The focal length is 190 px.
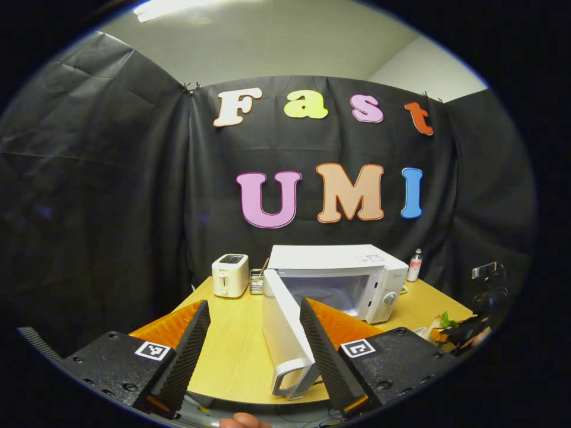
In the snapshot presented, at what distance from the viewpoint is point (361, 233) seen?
2.847 ft

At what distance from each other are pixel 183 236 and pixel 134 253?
1.179 feet

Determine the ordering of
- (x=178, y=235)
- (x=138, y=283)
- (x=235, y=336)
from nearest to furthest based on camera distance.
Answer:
(x=235, y=336), (x=138, y=283), (x=178, y=235)

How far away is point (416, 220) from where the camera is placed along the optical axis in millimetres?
837

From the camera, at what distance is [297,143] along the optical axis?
88.2cm

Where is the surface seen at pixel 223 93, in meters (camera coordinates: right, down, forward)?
(-0.327, -0.826, 0.882)

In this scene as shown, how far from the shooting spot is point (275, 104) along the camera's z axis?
88.2 cm

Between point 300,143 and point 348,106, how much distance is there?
1.324 ft

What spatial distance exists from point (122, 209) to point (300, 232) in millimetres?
750

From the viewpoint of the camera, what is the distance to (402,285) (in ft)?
1.424

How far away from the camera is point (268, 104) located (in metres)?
0.884

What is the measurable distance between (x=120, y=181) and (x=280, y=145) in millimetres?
729

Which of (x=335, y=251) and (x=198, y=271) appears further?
(x=198, y=271)

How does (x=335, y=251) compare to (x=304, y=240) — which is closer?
(x=335, y=251)

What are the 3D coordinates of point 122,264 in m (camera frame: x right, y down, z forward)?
(-0.536, 0.195, 0.440)

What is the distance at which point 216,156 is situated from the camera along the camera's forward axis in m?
0.896

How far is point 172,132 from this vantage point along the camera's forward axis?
75.1 centimetres
